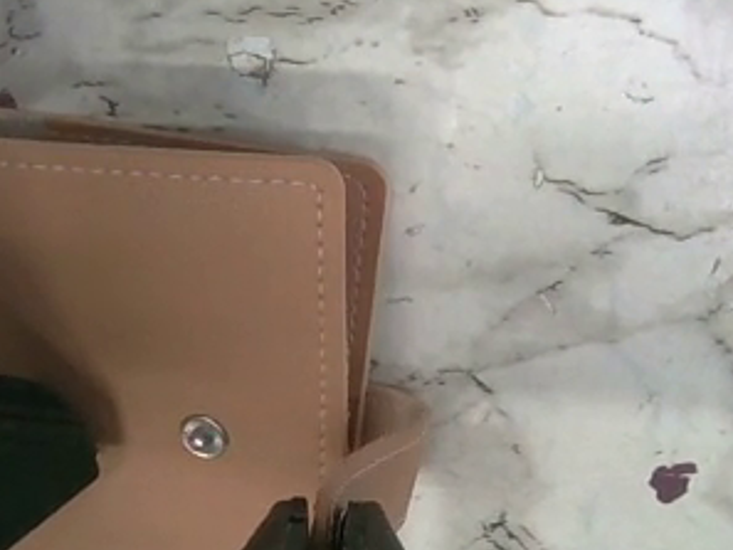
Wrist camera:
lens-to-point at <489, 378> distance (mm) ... 174
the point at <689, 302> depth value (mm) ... 163
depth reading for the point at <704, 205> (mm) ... 156
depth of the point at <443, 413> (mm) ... 178
